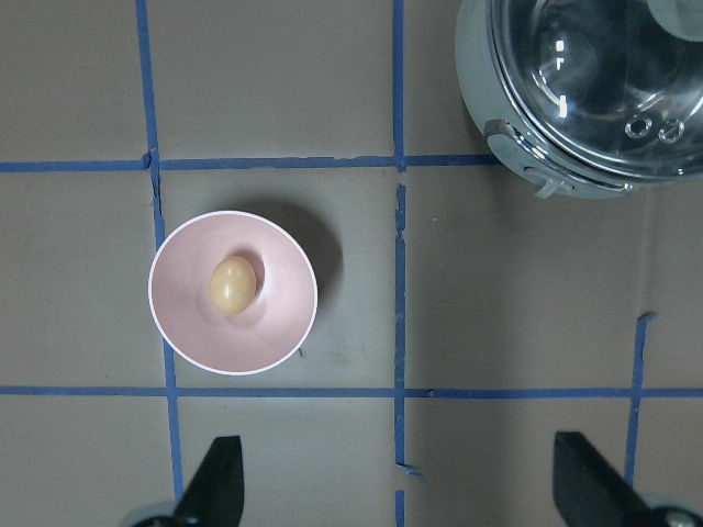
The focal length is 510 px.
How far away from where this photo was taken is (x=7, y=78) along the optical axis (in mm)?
490

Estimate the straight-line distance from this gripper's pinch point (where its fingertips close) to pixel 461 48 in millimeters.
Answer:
343

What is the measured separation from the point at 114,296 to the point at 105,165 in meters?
0.13

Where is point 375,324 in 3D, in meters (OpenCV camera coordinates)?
(0.021, 0.060, 0.517)

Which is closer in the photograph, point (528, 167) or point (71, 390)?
point (528, 167)

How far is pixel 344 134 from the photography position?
1.594 ft

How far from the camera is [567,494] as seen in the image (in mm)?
136

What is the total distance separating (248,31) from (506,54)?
9.91 inches

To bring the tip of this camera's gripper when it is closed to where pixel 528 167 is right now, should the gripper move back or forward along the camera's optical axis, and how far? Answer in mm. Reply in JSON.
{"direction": "forward", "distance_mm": 236}

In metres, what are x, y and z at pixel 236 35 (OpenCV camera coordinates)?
(-0.110, -0.214, 0.475)

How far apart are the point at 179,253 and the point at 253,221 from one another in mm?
75

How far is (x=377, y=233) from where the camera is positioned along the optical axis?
19.72 inches

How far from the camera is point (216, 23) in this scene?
1.554ft

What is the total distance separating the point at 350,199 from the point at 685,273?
334mm

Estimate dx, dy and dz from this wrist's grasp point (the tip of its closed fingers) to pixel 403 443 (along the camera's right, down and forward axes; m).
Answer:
(0.039, 0.130, 0.378)

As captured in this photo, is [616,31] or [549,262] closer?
[616,31]

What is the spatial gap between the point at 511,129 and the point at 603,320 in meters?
0.24

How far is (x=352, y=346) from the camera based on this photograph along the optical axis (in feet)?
1.71

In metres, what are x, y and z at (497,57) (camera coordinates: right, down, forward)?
(0.096, -0.140, 0.342)

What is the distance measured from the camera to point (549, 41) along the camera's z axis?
421 mm

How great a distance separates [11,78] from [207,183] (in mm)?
213

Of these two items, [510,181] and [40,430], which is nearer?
[510,181]

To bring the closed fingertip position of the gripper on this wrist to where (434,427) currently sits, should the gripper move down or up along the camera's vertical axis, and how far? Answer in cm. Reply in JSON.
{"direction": "down", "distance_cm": 11.2}

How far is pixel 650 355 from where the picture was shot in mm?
509

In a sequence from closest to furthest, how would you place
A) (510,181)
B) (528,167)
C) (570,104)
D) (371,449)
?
(528,167) → (570,104) → (510,181) → (371,449)

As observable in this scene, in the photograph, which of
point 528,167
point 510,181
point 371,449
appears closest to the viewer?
point 528,167

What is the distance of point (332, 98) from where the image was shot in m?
0.48
